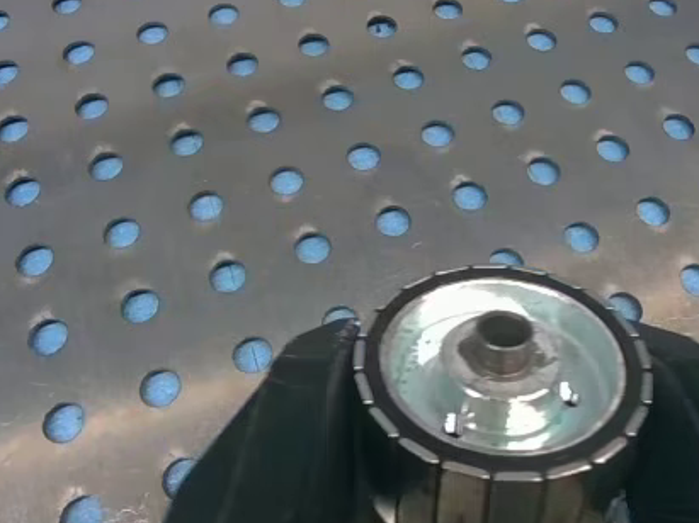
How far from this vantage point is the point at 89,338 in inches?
4.72

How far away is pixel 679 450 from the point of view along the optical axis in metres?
0.071

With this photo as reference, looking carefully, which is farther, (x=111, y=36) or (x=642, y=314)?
(x=111, y=36)

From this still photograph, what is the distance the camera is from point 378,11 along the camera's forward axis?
0.521 ft

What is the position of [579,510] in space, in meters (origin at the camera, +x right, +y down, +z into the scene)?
(0.027, 0.029, 0.077)

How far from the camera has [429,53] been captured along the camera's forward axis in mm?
152

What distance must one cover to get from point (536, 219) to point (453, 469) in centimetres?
6.9

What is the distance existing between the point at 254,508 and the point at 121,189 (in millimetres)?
90

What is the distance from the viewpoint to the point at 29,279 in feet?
0.414

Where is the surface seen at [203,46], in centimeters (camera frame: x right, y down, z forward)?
(-3.3, -4.9, 15.5)

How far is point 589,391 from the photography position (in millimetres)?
80

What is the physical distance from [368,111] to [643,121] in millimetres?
60

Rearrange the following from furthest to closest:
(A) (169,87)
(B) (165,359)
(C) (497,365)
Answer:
1. (A) (169,87)
2. (B) (165,359)
3. (C) (497,365)

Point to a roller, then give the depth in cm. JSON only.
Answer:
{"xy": [497, 416], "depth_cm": 7.8}

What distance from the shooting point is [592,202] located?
132 mm

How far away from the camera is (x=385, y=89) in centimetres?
14.7
